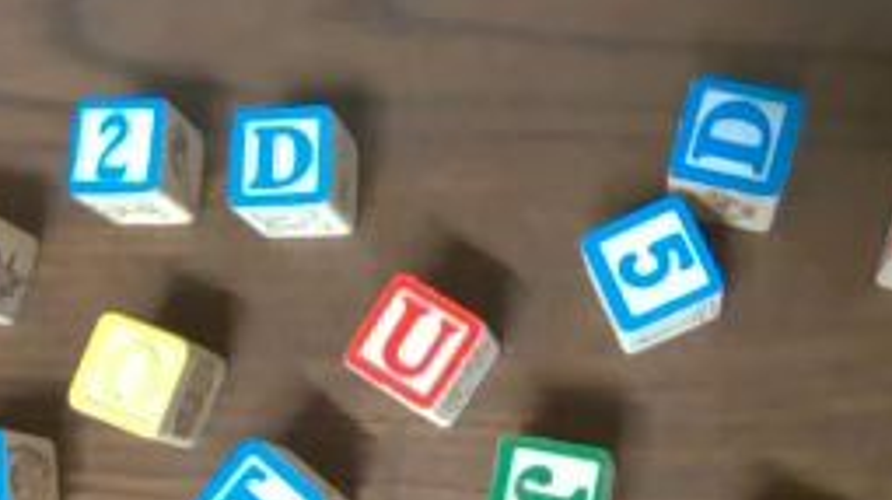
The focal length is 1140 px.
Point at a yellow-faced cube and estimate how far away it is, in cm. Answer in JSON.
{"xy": [148, 382], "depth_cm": 32.6}
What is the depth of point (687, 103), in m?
0.309
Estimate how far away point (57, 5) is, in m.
0.385
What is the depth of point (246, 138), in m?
0.331
